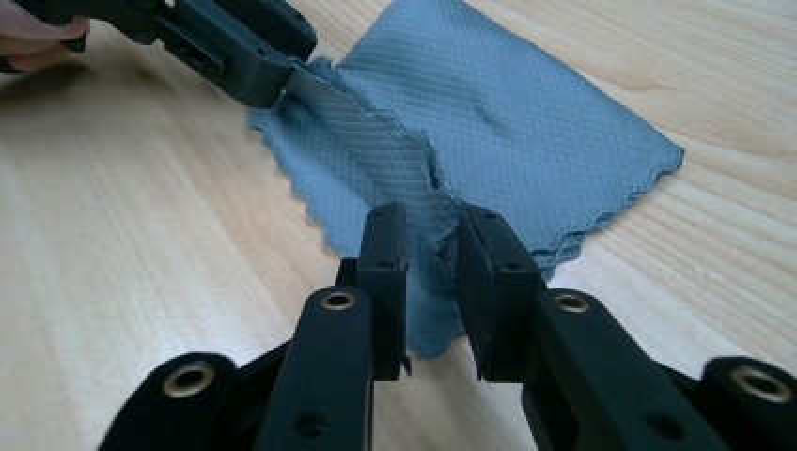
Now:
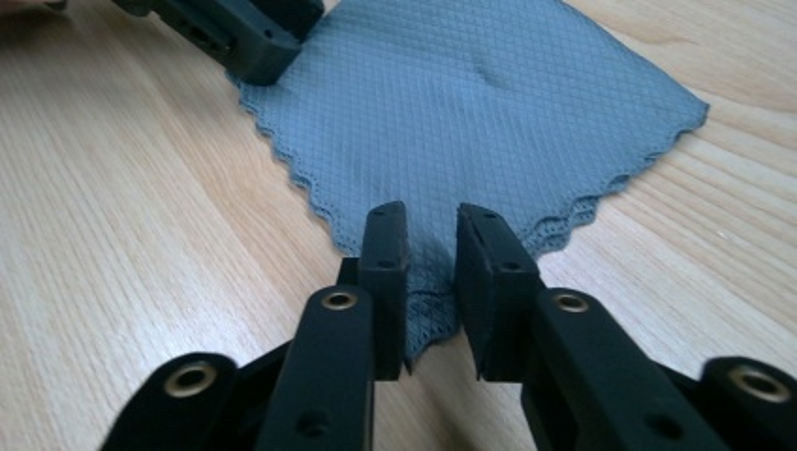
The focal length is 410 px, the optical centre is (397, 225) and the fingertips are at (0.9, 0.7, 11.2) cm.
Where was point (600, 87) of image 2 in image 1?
[587, 130]
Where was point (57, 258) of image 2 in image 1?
[91, 289]
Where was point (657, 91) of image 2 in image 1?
[638, 135]
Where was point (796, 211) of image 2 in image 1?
[766, 247]
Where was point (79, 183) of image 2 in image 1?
[112, 220]
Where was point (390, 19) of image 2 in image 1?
[397, 64]
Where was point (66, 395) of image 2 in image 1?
[94, 415]
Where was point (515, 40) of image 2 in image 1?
[510, 84]
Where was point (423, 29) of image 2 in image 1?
[427, 71]
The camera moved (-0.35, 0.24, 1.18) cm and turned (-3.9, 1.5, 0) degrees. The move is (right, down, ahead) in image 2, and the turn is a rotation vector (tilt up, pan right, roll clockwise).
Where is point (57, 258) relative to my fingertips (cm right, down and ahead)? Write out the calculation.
Match in image 1: (91, 289)
Lens distortion: small
Without the rotation = (91, 289) rotated by (3.9, -1.5, 0) degrees = (77, 262)
Disparity in x = 77 - 57 = 20 px
Pixels from centre = 77 - 397 = -320 px
Depth = (focal length * move right - pixels from centre * move ahead) / disparity = (410 * (-0.35) - (-320) * 1.18) / 20 = (-143.5 - (-377.6)) / 20 = 234.1 / 20 = 11.7 cm
Right of the camera = (x - centre x) * depth / focal length = (57 - 397) * 11.7 / 410 = -9.7 cm
Down from the camera = (y - centre y) * depth / focal length = (258 - 225) * 11.7 / 410 = 0.9 cm
Offset = (right, down, depth) - fingertips = (-9.7, 0.9, 11.7) - (0.9, 0.7, 11.2) = (-10.6, 0.2, 0.5) cm
Would the fingertips close on that exact spot? no
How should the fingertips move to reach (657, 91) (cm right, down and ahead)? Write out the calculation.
Match in image 1: (638, 135)
Lens distortion: small
Without the rotation = (638, 135) rotated by (3.9, -1.5, 0) degrees = (628, 107)
Disparity in x = 628 - 657 = -29 px
Pixels from centre = 628 - 397 = 231 px
Depth = (focal length * move right - pixels from centre * move ahead) / disparity = (410 * (-0.35) - 231 * 1.18) / (-29) = (-143.5 - 272.58) / (-29) = -416.08 / (-29) = 14.3 cm
Right of the camera = (x - centre x) * depth / focal length = (657 - 397) * 14.3 / 410 = 9.1 cm
Down from the camera = (y - centre y) * depth / focal length = (91 - 225) * 14.3 / 410 = -4.7 cm
Offset = (right, down, depth) - fingertips = (9.1, -4.7, 14.3) - (0.9, 0.7, 11.2) = (8.2, -5.4, 3.1) cm
Would the fingertips close on that exact spot? no
